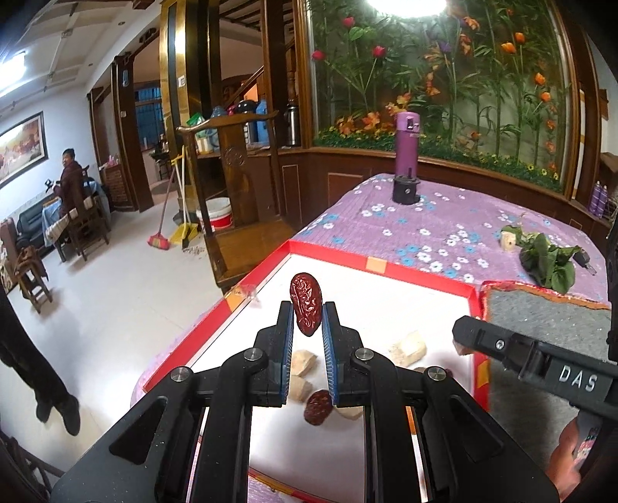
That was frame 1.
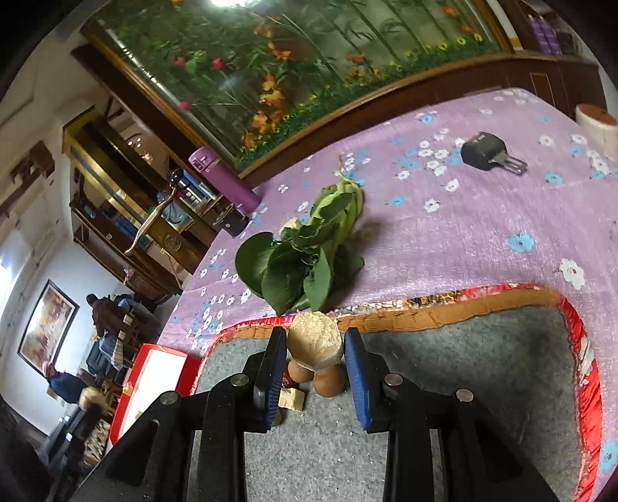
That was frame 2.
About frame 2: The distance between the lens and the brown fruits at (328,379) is 157 mm.
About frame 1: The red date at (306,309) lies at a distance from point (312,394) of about 95 mm.
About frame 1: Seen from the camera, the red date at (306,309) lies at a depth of 115 mm.
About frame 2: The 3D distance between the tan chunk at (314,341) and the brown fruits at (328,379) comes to 57 mm.
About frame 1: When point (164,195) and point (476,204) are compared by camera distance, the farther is point (164,195).
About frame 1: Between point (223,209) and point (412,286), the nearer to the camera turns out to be point (412,286).
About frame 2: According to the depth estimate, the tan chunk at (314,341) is 119 mm from the camera.
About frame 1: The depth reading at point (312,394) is 162 mm.
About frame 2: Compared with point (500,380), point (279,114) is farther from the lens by 991 mm.
